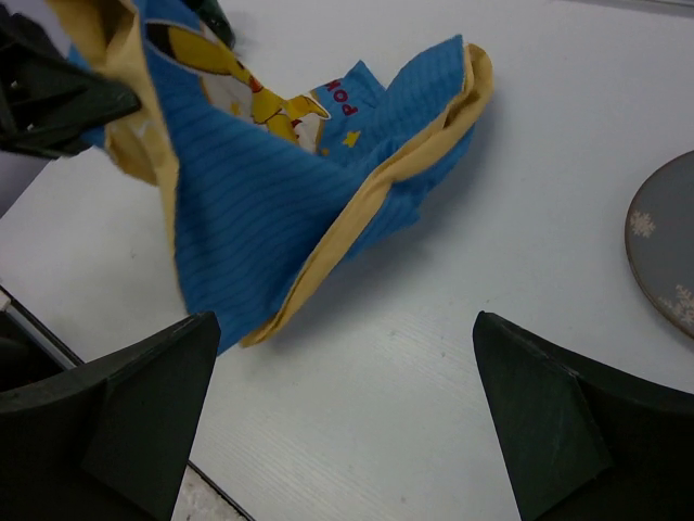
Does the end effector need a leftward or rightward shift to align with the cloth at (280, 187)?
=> left
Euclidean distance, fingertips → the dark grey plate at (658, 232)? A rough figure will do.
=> 371 mm
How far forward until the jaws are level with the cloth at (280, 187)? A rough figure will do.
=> 204 mm
